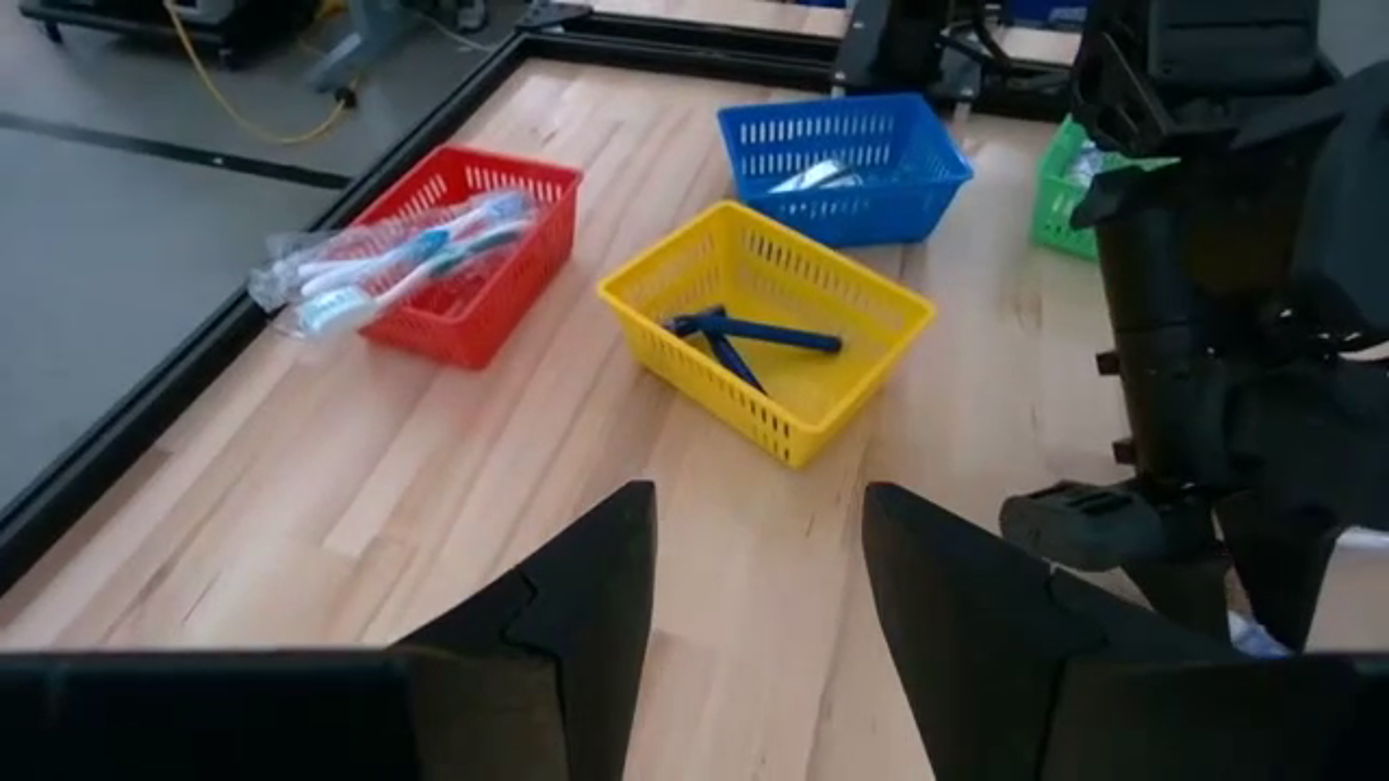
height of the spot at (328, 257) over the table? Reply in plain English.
Its height is 7.0 centimeters.
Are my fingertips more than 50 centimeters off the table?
no
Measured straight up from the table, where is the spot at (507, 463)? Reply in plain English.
It's 0.0 centimeters up.
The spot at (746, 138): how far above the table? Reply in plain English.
Its height is 3.4 centimeters.
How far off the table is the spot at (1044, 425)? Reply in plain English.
It's 0.0 centimeters up.
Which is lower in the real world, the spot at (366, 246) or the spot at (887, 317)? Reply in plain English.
It's the spot at (887, 317).
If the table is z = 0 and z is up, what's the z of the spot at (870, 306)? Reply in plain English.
It's 3.9 centimeters up.
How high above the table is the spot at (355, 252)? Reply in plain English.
Its height is 6.5 centimeters.
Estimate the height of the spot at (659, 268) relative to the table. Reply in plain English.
It's 4.6 centimeters up.
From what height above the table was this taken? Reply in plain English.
It's 31.3 centimeters up.
